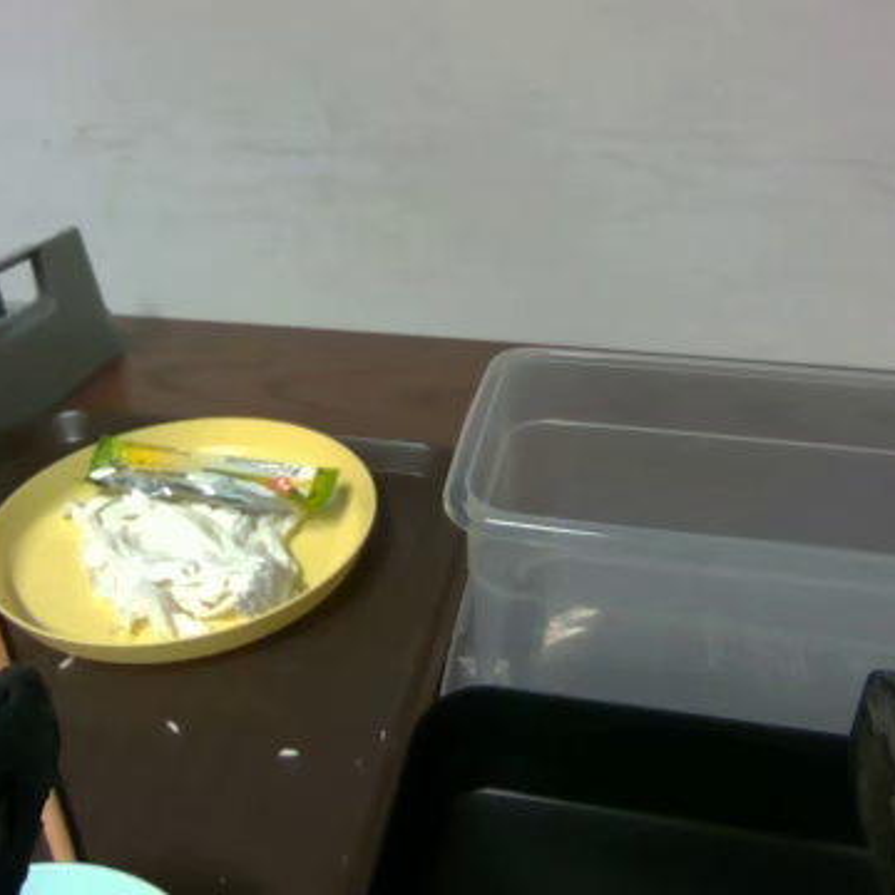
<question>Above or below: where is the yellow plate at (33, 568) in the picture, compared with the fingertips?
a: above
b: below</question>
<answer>a</answer>
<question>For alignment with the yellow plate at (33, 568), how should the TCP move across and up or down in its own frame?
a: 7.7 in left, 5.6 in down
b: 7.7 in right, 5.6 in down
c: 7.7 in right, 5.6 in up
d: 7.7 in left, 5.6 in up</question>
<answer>a</answer>
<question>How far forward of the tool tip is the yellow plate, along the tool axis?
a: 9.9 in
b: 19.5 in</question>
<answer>a</answer>
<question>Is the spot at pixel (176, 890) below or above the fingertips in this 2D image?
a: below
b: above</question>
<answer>a</answer>
